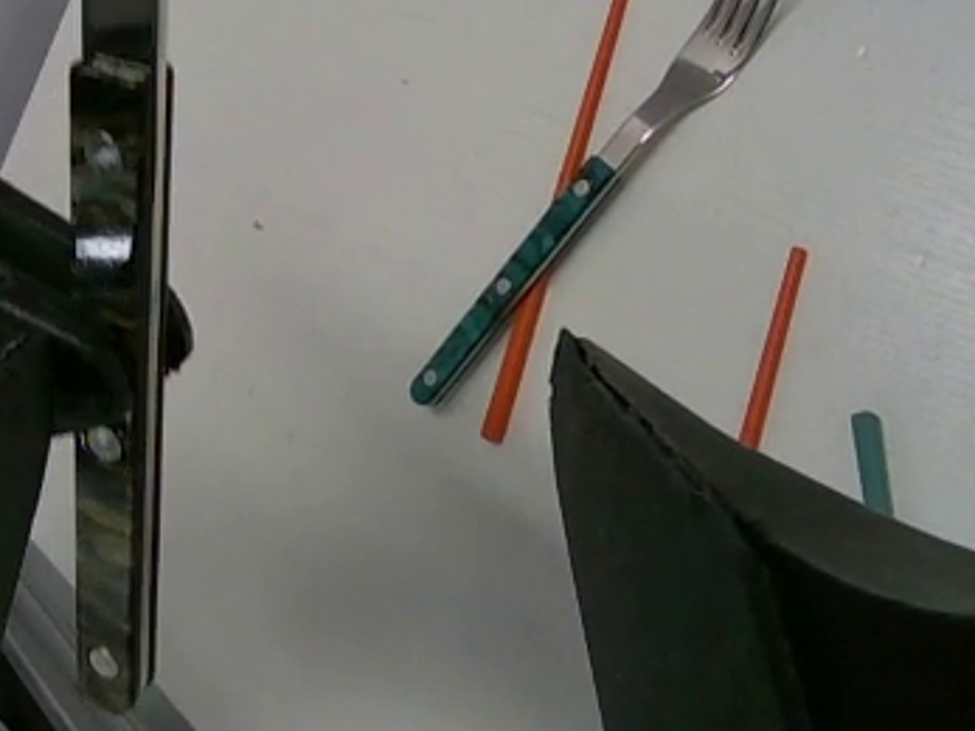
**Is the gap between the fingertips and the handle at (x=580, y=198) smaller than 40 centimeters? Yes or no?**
Yes.

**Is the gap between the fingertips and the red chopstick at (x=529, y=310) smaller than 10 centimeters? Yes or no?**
No.

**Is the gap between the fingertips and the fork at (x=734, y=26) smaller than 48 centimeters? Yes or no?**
Yes.

